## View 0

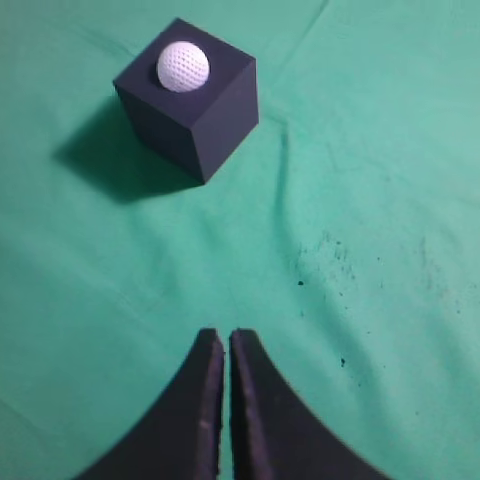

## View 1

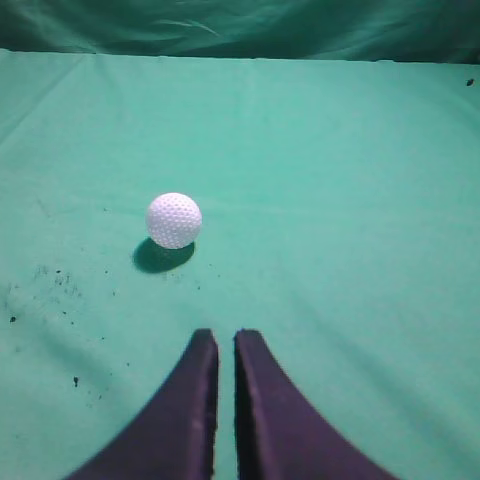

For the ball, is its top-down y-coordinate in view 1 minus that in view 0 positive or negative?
positive
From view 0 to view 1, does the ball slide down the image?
yes
